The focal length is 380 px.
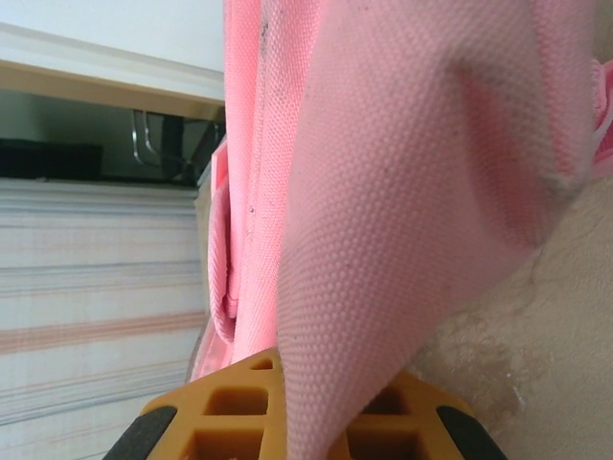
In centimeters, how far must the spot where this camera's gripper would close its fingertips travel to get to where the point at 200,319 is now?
67.4

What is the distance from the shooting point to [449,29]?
52mm

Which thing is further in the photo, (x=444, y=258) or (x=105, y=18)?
(x=105, y=18)

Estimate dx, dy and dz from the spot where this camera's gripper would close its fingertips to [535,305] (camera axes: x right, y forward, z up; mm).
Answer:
(121, 102, -7)

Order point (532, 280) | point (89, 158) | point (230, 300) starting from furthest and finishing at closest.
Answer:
1. point (89, 158)
2. point (532, 280)
3. point (230, 300)

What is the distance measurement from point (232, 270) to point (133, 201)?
0.672 m

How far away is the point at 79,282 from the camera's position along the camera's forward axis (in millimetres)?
649

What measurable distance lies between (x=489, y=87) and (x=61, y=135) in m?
3.191

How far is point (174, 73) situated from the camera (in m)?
0.567

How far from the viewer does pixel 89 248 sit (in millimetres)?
674

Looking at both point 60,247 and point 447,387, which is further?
point 60,247

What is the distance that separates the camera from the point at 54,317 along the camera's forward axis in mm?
615

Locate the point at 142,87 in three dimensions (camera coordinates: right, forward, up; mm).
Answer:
(-250, 578, 216)

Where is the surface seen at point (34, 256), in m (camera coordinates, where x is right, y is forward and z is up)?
(-0.454, 0.630, -0.048)

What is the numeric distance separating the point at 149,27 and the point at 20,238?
0.420m

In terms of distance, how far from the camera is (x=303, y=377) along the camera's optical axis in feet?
0.199

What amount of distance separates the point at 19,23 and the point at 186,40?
0.613 feet

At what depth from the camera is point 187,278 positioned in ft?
2.416

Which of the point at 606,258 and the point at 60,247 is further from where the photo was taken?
the point at 60,247

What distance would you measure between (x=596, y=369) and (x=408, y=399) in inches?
6.36

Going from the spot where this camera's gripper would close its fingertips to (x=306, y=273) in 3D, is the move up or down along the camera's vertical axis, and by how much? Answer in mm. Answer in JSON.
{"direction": "up", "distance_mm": 26}

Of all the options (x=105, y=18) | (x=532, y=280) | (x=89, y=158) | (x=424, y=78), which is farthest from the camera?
(x=89, y=158)

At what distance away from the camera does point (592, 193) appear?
17.5 centimetres

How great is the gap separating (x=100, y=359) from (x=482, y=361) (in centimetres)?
61.9

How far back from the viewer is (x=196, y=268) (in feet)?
2.463

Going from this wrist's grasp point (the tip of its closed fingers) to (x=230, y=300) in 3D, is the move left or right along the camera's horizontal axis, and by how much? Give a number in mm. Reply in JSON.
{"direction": "left", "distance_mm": 29}

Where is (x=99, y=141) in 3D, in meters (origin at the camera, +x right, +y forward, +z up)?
(-1.552, 2.834, 0.652)
